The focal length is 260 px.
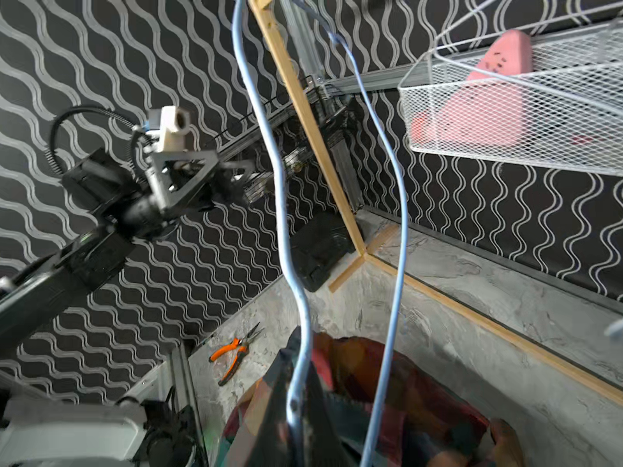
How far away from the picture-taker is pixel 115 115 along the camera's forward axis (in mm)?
427

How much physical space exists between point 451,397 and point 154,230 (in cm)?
48.6

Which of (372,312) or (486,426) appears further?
(372,312)

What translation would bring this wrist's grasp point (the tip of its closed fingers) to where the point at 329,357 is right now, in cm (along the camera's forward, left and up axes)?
(25.3, -2.7, -10.3)

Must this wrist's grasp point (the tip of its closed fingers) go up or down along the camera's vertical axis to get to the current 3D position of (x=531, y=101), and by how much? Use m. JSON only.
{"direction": "up", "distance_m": 0.193}

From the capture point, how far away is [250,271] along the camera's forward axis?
839mm

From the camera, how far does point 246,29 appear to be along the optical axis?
61.7cm

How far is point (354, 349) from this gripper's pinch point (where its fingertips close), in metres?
0.319

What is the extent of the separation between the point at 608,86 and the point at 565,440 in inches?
16.21

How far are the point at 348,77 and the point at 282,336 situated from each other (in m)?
0.631

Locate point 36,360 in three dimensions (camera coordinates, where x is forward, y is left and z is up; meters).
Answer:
(0.597, 0.656, -0.282)

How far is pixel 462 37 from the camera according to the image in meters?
0.438

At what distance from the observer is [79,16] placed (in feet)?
1.504

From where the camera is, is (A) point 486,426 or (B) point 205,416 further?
(B) point 205,416

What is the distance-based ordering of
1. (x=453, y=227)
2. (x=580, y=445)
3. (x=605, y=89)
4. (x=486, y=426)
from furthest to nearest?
(x=453, y=227)
(x=580, y=445)
(x=486, y=426)
(x=605, y=89)

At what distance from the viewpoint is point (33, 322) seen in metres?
0.321

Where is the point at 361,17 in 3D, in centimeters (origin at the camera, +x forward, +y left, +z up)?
(55.2, -10.4, 42.6)

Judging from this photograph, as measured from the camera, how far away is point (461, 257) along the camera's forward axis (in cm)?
63.9

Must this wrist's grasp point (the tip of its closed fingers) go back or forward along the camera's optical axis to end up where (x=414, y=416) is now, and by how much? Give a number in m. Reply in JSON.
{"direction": "forward", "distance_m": 0.229}

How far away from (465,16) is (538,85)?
0.202 m

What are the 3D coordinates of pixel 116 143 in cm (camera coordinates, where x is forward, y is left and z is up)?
(54.6, 42.4, 18.1)

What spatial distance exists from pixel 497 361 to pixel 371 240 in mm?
404

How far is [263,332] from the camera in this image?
699 millimetres

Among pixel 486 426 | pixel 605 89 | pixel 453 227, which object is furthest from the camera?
pixel 453 227

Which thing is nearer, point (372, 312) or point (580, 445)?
point (580, 445)

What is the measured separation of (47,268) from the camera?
1.075ft

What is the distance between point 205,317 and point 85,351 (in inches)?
11.67
